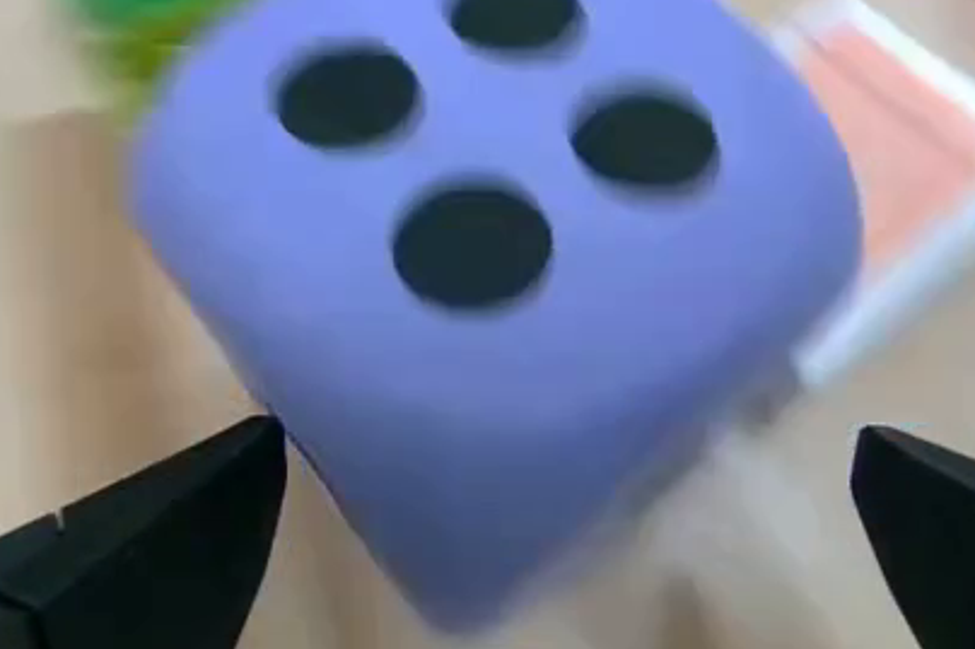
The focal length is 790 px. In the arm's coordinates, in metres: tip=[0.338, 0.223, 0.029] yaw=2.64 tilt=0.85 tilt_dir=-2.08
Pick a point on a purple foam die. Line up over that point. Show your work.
Purple foam die: pixel (488, 220)
Going straight down, the gripper lands at: (577, 453)
Offset right in the picture ≈ -0.013 m
Offset up in the picture ≈ 0.016 m
Picture right, in the arm's axes = (cos(yaw), sin(yaw)) = (cos(2.64), sin(2.64)) = (-0.877, 0.481)
Picture up, in the arm's axes = (-sin(yaw), cos(yaw)) = (-0.481, -0.877)
Move = offset right × picture right + offset up × picture up = -0.013 × (-0.877, 0.481) + 0.016 × (-0.481, -0.877) = (0.004, -0.020) m
Goal = tip + move = (0.338, 0.223) + (0.004, -0.020) = (0.342, 0.203) m
Length of the move = √(0.004² + (-0.020)²) = 0.02040 m
Lined up to begin with (within 0.02 m)? 0.02040 ≥ 0.02, so no
